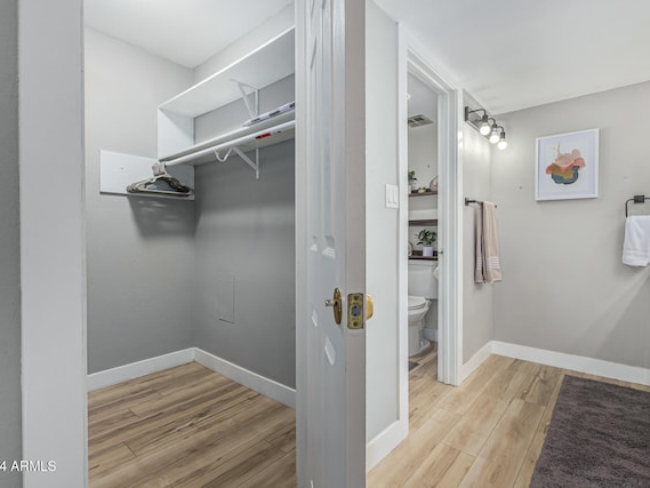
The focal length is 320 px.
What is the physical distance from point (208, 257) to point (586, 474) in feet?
8.67

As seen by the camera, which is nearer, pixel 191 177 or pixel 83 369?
pixel 83 369

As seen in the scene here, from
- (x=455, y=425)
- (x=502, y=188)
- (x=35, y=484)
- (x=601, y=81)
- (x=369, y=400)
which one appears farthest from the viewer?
(x=502, y=188)

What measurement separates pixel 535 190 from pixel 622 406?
1684 millimetres

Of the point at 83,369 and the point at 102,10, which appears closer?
the point at 83,369

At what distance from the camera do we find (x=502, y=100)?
2690 millimetres

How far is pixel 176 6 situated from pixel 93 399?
8.19 ft

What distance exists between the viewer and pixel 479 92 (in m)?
2.56

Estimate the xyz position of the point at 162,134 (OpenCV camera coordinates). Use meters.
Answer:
(-1.25, -0.85, 2.59)

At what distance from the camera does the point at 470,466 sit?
1.51 metres

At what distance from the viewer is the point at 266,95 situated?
217 centimetres

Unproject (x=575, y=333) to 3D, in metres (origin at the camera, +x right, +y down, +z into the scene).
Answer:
(2.05, 0.73, 2.56)

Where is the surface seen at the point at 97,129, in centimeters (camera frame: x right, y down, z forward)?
(-155, -78, 229)

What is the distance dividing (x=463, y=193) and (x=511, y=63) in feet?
3.02

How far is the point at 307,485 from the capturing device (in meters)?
1.13

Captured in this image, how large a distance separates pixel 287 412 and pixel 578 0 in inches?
108

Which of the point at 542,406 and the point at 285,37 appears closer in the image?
the point at 285,37

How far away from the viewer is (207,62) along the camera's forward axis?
2.60 metres

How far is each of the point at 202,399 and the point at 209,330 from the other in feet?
1.93

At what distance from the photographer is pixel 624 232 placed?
235cm

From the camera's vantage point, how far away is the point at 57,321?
0.52 meters

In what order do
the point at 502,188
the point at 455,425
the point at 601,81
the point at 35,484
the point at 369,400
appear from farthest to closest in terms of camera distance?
the point at 502,188 > the point at 601,81 > the point at 455,425 > the point at 369,400 > the point at 35,484

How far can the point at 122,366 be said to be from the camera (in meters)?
2.40
